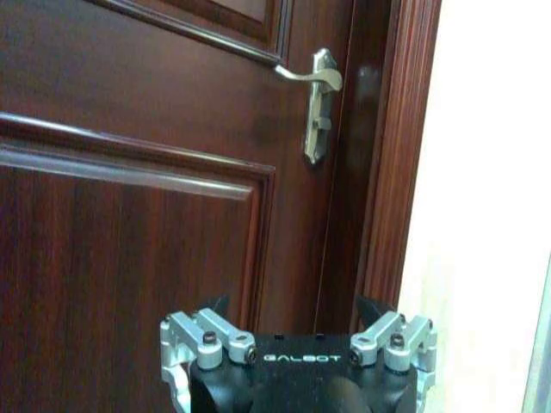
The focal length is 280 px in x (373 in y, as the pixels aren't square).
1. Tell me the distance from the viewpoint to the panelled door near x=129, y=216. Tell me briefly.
Its depth is about 15.9 inches.
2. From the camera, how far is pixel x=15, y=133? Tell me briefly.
The depth is 13.6 inches.
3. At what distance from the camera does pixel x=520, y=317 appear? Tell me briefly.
24.8 inches from the camera.
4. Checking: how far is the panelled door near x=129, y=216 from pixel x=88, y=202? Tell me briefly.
They're about 2.1 inches apart.
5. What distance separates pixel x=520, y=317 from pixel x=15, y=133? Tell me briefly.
Close to 37.5 inches.
